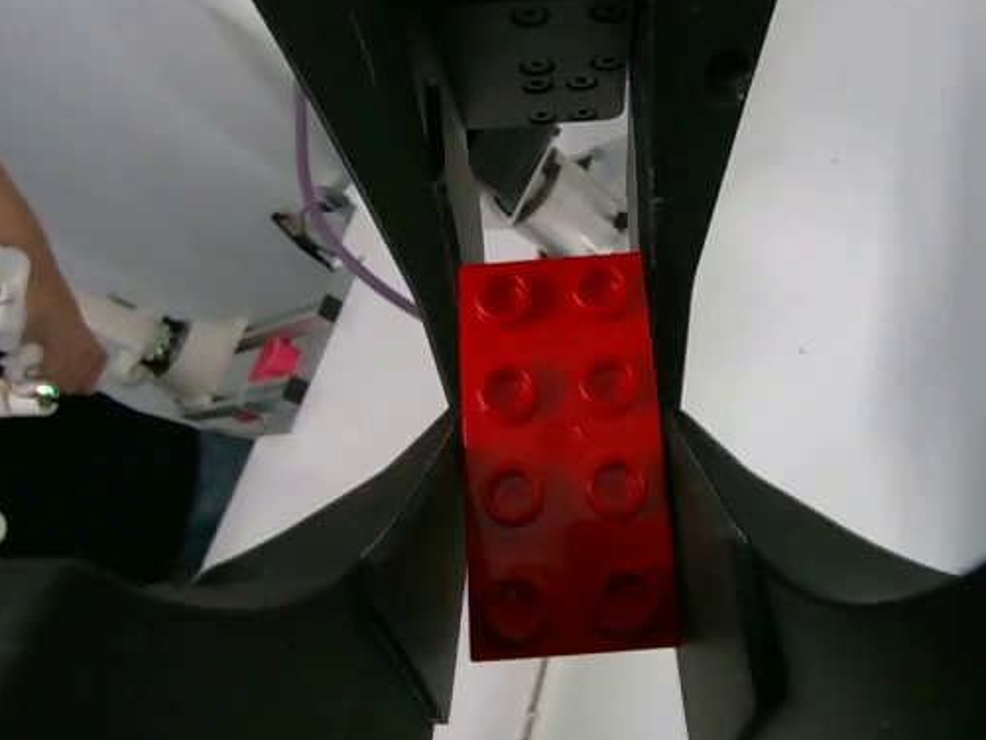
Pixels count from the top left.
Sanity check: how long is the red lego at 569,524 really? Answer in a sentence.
The physical length of the red lego at 569,524 comes to roughly 6 cm.
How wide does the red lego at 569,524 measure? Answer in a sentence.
Edge to edge, the red lego at 569,524 spans 3 cm.
